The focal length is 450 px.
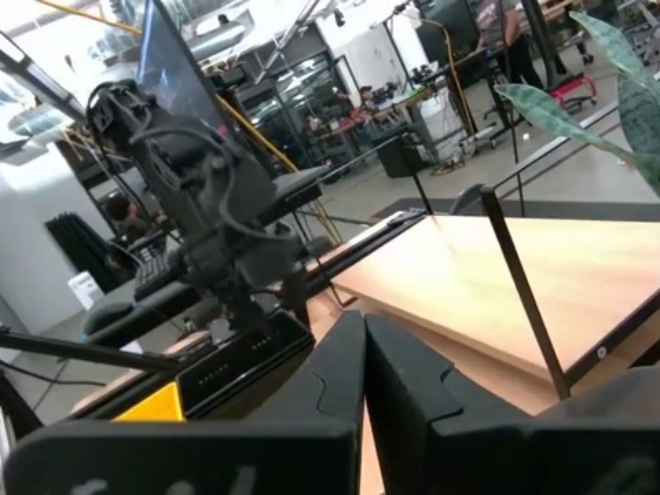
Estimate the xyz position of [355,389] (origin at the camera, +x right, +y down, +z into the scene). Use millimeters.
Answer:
(4, 21, 66)

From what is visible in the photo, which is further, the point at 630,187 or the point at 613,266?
the point at 630,187

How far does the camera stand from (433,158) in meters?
3.982

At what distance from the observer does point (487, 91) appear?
12.980 feet

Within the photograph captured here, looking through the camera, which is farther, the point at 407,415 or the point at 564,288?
the point at 564,288

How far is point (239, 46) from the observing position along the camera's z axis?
4336mm

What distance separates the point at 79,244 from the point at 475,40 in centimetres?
389.7

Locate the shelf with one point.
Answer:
[538,285]

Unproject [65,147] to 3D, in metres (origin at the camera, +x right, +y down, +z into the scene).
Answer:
(-2.635, -0.993, 4.364)

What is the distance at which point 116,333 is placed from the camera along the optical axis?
0.978 m

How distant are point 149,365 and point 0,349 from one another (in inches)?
8.64

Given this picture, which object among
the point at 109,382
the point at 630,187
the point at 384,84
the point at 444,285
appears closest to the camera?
the point at 444,285

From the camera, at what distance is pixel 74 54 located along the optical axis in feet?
12.176

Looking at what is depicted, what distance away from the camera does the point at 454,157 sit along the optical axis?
12.980 feet

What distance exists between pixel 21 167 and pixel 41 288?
4.071 ft

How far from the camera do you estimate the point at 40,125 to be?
418.1 centimetres

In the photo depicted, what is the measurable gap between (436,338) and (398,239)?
25.4 cm

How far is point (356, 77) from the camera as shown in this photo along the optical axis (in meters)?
4.269
